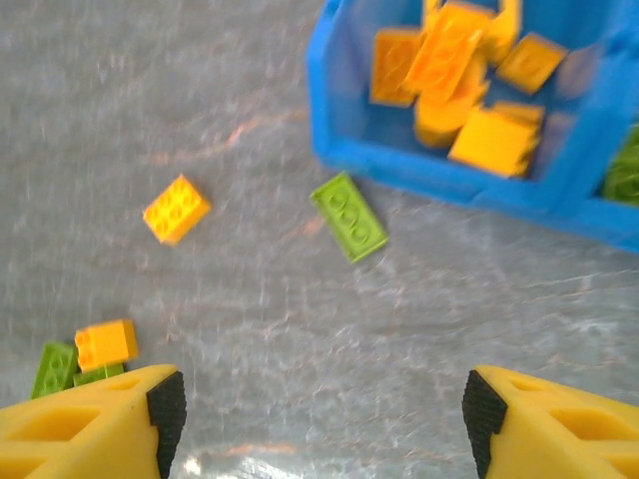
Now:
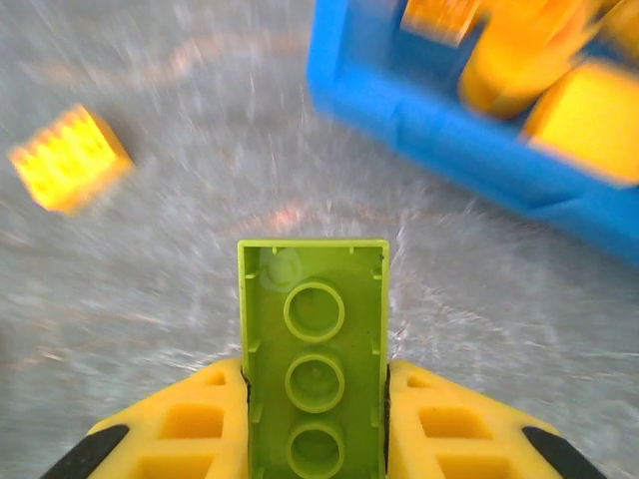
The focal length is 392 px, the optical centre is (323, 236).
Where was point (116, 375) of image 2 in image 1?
[216, 344]
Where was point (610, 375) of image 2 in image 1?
[546, 297]
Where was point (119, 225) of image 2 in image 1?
[207, 247]
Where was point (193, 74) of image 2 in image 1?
[243, 144]
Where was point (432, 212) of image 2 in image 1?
[409, 207]
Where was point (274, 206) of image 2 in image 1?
[304, 220]
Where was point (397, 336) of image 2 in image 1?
[397, 292]
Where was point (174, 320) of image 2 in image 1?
[249, 303]
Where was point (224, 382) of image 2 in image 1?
on the gripper
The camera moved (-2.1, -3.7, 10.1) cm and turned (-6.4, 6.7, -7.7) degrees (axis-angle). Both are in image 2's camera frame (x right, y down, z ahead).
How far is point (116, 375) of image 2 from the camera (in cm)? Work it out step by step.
Same point in image 1: (216, 344)
Lens distortion: small
Corrected for the turn = (216, 344) rotated by (6.4, -6.7, 7.7) degrees = (157, 283)
Parallax in y = 283 − 375 = -92 px
Pixels from centre = 283 − 236 = 47 px
Depth = (focal length × move down − pixels from centre × move ahead) / parallax = (392 × (-3.7) − 47 × 10.1) / (-92) = (-1450.4 − 474.7) / (-92) = -1925.1 / (-92) = 20.9 cm
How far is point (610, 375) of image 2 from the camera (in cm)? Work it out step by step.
Same point in image 1: (546, 297)
Lens distortion: small
Corrected for the turn = (546, 297) rotated by (6.4, -6.7, 7.7) degrees = (480, 275)
Parallax in x = 480 − 610 = -130 px
Pixels from centre = 480 − 323 = 157 px
Depth = (focal length × move right − pixels from centre × move ahead) / parallax = (392 × (-2.1) − 157 × 10.1) / (-130) = (-823.2 − 1585.7) / (-130) = -2408.9 / (-130) = 18.5 cm
